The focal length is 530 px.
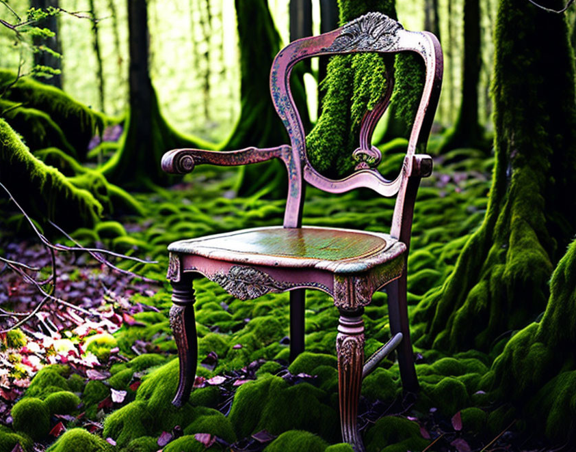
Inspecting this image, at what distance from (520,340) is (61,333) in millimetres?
2256

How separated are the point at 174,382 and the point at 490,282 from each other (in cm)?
146

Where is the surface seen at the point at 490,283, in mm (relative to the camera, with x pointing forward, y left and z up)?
(2396, -927, -264)

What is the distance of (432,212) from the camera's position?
14.1ft

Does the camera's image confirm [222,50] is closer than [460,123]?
No

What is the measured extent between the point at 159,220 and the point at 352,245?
331 centimetres

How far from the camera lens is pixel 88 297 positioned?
336 cm

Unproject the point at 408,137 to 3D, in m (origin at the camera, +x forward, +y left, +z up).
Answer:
(2.10, -0.48, 0.35)

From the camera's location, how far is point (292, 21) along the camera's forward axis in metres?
6.68

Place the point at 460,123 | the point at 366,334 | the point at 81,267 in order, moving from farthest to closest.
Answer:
the point at 460,123, the point at 81,267, the point at 366,334

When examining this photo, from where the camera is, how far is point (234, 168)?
676 centimetres

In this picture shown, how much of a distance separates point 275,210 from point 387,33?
8.92 ft

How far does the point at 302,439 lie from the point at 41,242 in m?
3.08

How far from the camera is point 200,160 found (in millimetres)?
2018

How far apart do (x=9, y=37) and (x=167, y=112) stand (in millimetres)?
9107

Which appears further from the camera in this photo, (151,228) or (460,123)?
(460,123)

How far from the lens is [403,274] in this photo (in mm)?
1991

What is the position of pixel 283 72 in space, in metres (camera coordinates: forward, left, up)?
(2.31, 0.02, 0.68)

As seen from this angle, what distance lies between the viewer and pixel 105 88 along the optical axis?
11836 millimetres

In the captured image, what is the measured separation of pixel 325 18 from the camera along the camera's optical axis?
4563mm

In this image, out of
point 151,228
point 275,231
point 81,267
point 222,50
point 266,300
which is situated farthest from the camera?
point 222,50

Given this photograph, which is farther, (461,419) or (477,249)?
(477,249)

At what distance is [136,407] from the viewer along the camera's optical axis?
1.98 meters
